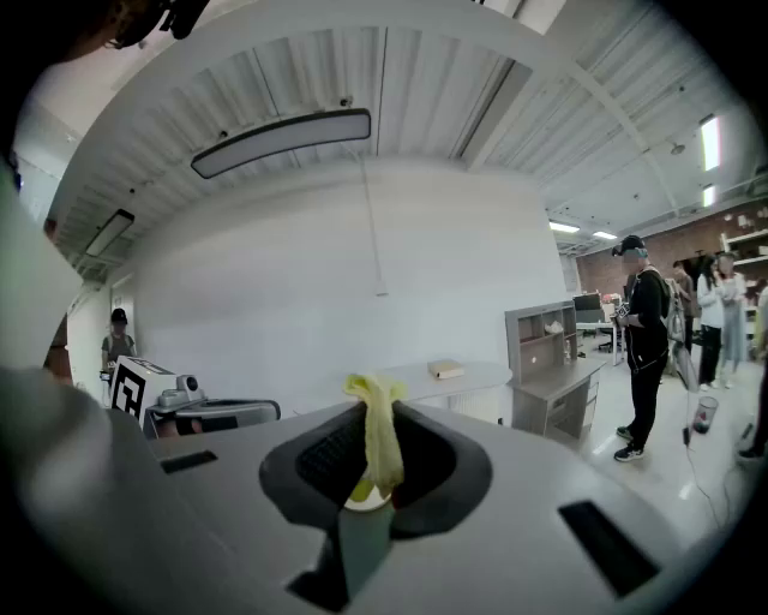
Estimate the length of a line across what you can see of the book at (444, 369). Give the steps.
Real size ≈ 18.0 cm
Opposite edges: (429, 372), (461, 366)
Size in the image = √((461 − 429)² + (372 − 366)²) = 33 px
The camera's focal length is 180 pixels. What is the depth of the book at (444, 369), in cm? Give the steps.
Distance from the camera = focal length × real size ÷ size in the image = 180 × 18.0 ÷ 33 = 98.2 cm
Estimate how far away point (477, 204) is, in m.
1.381
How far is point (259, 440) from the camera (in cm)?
5.3
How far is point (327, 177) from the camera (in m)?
1.299
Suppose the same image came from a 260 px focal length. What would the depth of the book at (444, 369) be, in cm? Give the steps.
Distance from the camera = focal length × real size ÷ size in the image = 260 × 18.0 ÷ 33 = 141.8 cm
